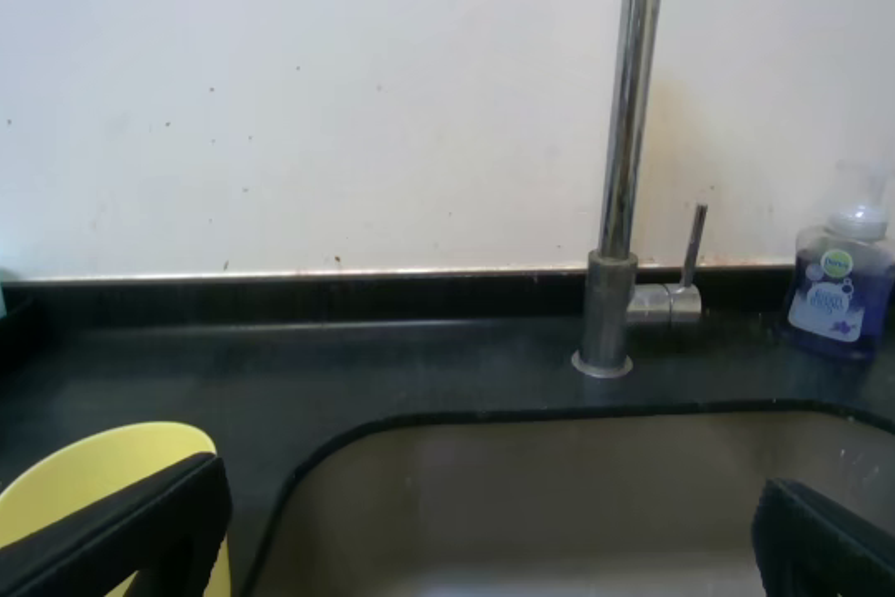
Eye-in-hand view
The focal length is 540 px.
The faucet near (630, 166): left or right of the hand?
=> Right
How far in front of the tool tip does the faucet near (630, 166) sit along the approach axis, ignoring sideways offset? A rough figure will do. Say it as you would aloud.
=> Three hundred sixteen millimetres
